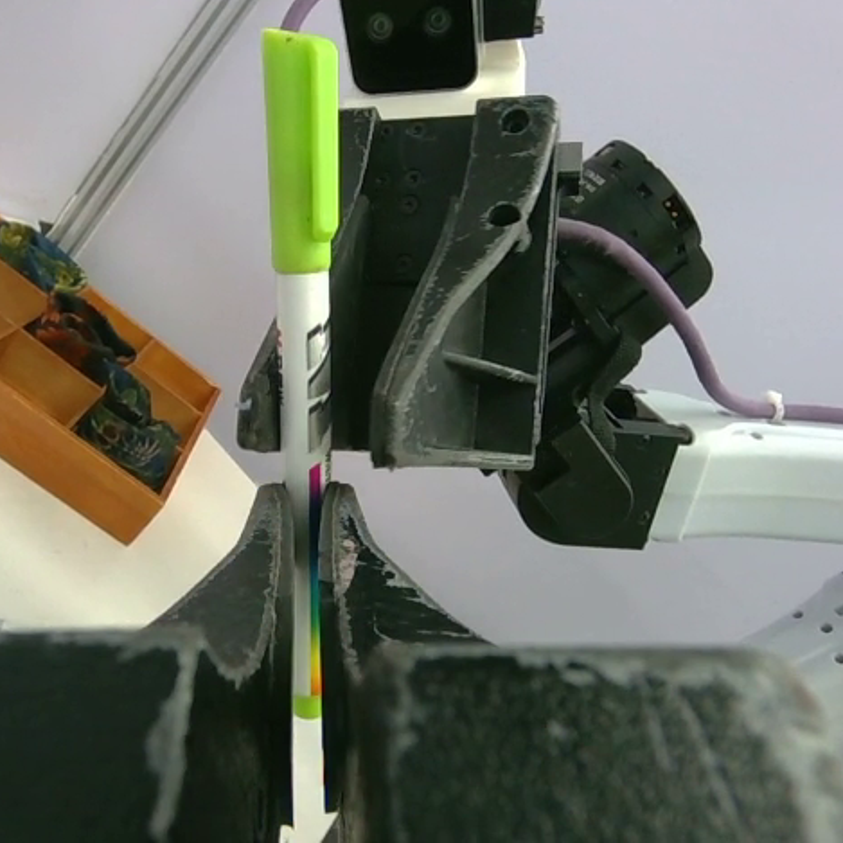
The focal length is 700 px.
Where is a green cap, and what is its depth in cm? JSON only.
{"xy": [301, 62], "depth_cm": 11.5}
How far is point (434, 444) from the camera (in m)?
0.15
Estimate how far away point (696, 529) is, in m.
0.31
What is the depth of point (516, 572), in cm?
73.8
